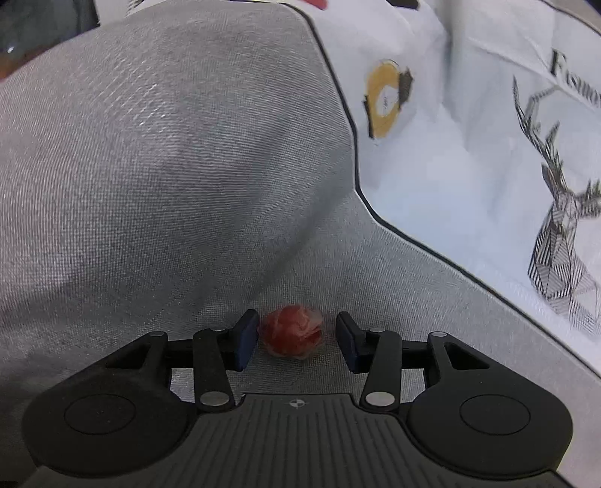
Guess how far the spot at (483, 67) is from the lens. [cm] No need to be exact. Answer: 19 cm
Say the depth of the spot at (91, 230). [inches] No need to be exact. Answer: 3 in
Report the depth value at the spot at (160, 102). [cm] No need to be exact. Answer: 8 cm
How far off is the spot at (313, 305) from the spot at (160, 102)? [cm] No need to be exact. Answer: 14 cm
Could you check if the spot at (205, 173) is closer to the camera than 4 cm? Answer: no
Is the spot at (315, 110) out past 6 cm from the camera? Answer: yes
